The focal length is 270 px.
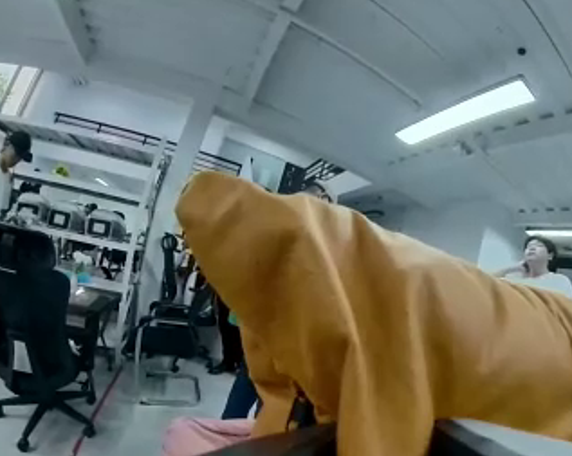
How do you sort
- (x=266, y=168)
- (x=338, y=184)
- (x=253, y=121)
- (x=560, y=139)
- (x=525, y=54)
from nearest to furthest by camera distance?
(x=525, y=54), (x=560, y=139), (x=253, y=121), (x=338, y=184), (x=266, y=168)

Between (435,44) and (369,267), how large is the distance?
2.268 meters

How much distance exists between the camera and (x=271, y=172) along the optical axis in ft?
26.502

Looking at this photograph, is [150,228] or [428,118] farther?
[150,228]

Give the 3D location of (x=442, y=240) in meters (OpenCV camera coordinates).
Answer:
(2.405, 0.116, 3.791)

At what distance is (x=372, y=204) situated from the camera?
5388mm

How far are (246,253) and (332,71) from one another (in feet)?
8.978

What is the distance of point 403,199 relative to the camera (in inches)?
182.40

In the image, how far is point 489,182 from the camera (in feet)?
9.854

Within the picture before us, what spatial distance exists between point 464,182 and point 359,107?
186.5cm

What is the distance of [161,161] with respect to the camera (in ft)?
9.851

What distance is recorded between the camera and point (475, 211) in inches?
133.67

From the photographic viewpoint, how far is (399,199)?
469.1 cm

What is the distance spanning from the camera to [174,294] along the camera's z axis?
2.793m

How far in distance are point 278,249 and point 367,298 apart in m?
0.038

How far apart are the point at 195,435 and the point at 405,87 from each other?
2.675 meters

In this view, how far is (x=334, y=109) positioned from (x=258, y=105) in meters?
0.891

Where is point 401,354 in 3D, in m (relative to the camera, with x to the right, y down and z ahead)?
(0.039, 0.044, 0.083)

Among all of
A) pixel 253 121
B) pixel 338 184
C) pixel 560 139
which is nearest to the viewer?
pixel 560 139

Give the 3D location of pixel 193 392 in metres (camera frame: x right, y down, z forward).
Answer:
(-0.850, 1.289, 2.099)

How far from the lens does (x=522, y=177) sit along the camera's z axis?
251.3cm

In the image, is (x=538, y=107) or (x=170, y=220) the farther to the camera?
(x=170, y=220)

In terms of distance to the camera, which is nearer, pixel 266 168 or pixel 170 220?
pixel 170 220
